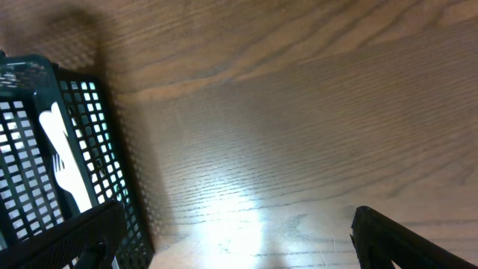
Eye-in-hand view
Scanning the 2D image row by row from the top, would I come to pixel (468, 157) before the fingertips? yes
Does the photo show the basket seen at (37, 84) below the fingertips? no
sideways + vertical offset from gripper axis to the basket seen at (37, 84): 0.24m to the left, then 0.00m up
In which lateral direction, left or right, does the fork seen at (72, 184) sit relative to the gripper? left
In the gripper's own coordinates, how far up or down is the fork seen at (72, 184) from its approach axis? 0.13m down
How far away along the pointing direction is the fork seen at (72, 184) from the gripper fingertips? 0.19m
